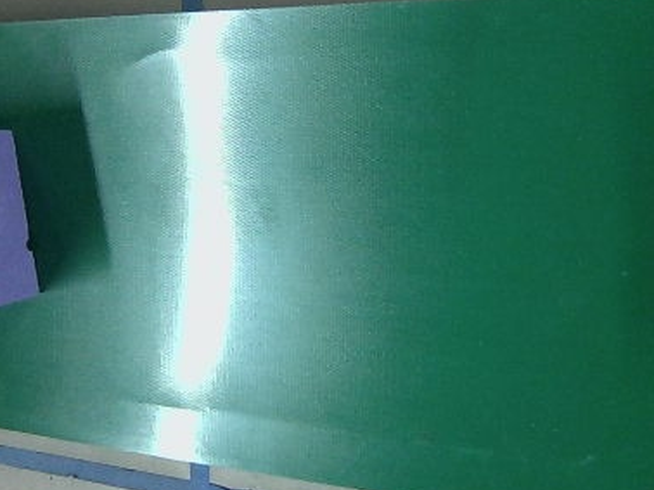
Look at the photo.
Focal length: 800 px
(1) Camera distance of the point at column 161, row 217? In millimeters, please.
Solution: 273 mm.
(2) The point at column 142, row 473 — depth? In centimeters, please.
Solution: 37.3 cm.
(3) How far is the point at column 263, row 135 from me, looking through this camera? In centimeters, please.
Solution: 25.4 cm.
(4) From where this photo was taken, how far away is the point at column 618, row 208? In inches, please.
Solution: 8.6 in.
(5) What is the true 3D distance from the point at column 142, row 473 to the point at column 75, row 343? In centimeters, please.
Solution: 10.8 cm.
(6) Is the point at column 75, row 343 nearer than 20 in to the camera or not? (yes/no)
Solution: Yes.
